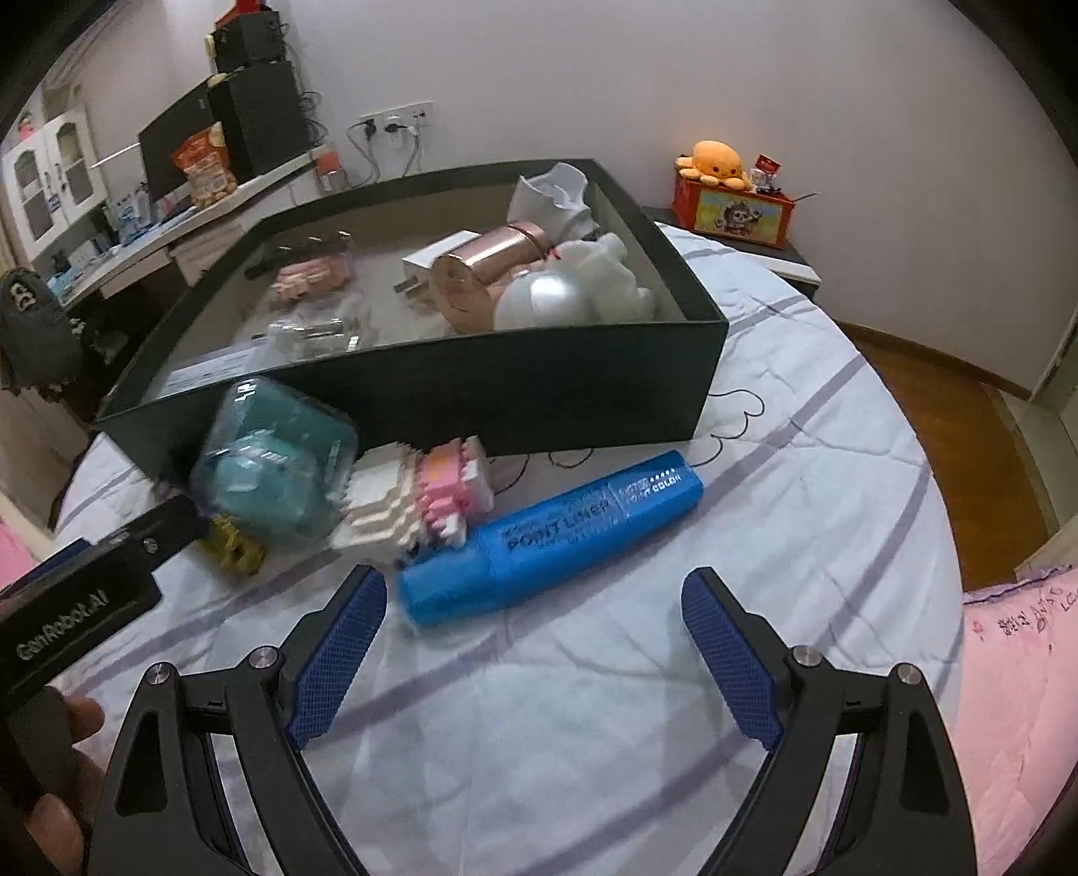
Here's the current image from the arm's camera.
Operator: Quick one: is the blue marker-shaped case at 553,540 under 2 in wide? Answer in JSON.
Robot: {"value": true}
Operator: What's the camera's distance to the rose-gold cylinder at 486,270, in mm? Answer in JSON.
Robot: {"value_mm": 169}
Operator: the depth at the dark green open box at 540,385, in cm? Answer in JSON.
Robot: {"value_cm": 12.9}
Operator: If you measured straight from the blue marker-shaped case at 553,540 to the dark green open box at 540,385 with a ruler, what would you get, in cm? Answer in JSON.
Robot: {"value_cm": 4.8}
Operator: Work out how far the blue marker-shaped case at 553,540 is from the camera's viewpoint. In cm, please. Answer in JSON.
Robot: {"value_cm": 12.1}
